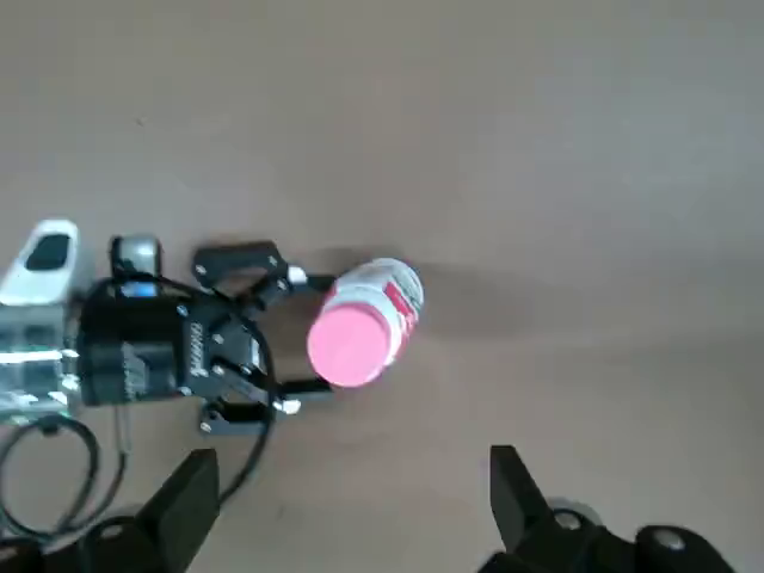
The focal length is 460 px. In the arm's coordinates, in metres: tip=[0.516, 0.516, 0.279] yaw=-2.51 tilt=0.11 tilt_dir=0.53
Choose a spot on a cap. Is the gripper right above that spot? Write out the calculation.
Cap: at (347, 344)
Spot straight below the gripper: (408, 318)
Offset right in the picture ≈ -0.015 m
Offset up in the picture ≈ 0.021 m (as if seen from straight overhead; perspective puts the point's pixel below the landing spot)
Picture right, in the arm's axes = (cos(yaw), sin(yaw)) = (cos(-2.51), sin(-2.51)) = (-0.807, -0.590)
Picture up, in the arm's axes = (-sin(yaw), cos(yaw)) = (0.590, -0.807)
Move = offset right * picture right + offset up * picture up = -0.015 * (-0.807, -0.590) + 0.021 * (0.590, -0.807) = (0.024, -0.008) m
Target = tip + move = (0.516, 0.516) + (0.024, -0.008) = (0.540, 0.508) m
Distance to move = sqrt(0.024^2 + (-0.008)^2) = 0.025 m
Lined up (within 0.02 m)? 0.025 >= 0.02, so no
